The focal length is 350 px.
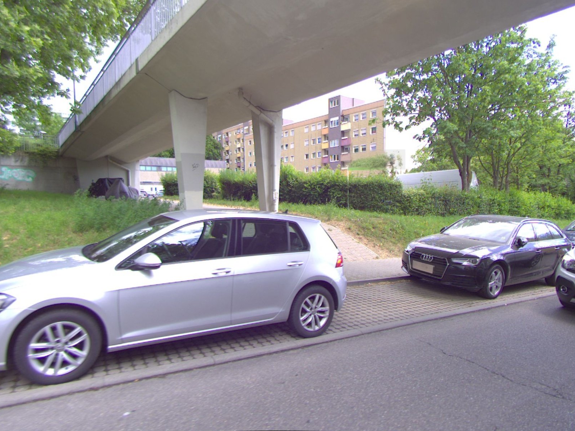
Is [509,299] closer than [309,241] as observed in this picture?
No

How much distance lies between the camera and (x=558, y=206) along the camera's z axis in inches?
964

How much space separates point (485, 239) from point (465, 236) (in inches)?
14.9

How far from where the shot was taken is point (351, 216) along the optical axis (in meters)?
12.3

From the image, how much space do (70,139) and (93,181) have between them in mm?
3621

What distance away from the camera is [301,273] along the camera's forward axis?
414cm

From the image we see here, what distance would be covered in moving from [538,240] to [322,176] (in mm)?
9045

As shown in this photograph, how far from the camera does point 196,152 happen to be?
10.9 meters

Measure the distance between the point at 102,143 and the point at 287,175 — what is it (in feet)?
35.1

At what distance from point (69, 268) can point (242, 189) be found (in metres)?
17.1

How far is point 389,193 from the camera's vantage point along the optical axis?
566 inches

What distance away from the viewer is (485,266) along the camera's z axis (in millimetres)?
6451

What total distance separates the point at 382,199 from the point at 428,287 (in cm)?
769

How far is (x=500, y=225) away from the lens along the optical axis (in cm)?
752

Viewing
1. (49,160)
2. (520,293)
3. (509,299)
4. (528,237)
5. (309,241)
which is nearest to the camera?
(309,241)

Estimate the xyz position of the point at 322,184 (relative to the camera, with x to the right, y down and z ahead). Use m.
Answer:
(1.54, -1.30, 15.61)

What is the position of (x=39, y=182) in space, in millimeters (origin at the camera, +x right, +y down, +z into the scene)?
(-17891, -2299, 25306)

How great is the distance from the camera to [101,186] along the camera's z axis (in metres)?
24.3

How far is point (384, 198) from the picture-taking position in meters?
14.4

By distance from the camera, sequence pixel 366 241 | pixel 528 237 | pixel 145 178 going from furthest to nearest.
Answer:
pixel 145 178 → pixel 366 241 → pixel 528 237

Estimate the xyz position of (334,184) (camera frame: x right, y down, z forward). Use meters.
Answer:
(2.00, -1.27, 15.31)

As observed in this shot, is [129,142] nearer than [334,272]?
No

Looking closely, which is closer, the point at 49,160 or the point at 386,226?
the point at 386,226
